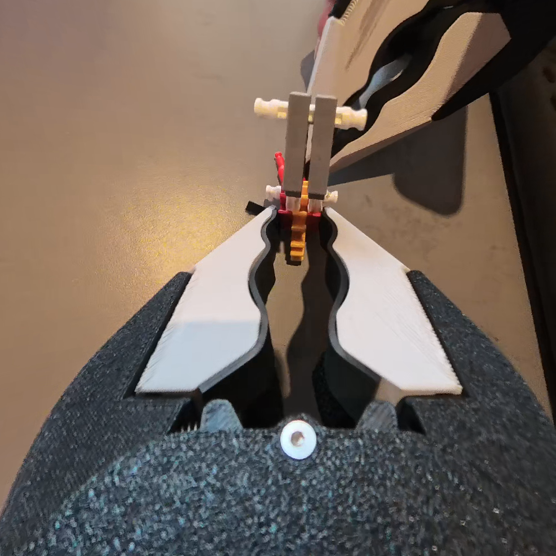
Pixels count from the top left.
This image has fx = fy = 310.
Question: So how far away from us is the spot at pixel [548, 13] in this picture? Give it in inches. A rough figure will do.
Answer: around 4 inches

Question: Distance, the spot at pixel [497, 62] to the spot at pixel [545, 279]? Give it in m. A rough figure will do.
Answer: around 0.13 meters

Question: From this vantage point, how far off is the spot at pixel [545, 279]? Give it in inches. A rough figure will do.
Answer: around 7 inches

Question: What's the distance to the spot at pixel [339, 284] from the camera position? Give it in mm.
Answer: around 100 millimeters

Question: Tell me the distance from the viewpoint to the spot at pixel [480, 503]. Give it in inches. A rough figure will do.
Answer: around 2 inches

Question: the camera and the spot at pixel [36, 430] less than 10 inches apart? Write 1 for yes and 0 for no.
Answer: 1

